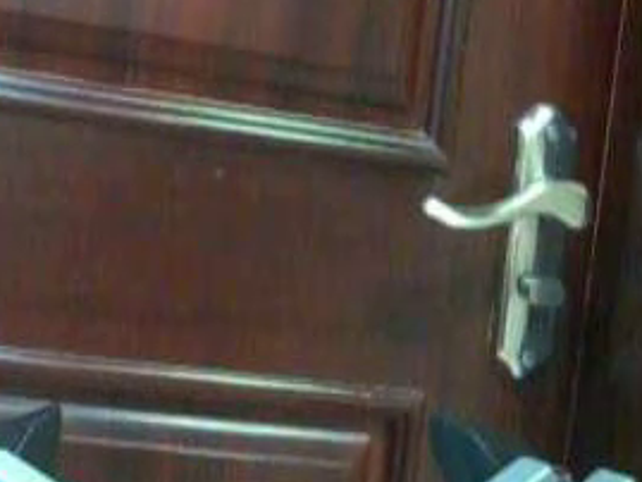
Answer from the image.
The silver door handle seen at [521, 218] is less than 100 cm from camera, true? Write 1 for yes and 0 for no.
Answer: 1
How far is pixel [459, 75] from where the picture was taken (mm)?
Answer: 578 mm or so.
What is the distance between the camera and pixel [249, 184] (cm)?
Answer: I'd estimate 55.2 cm.
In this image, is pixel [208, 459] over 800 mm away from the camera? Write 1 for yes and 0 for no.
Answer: 0
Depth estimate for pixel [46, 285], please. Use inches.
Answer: 20.8 in from the camera.
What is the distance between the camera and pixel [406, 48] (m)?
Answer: Looks like 0.566 m.
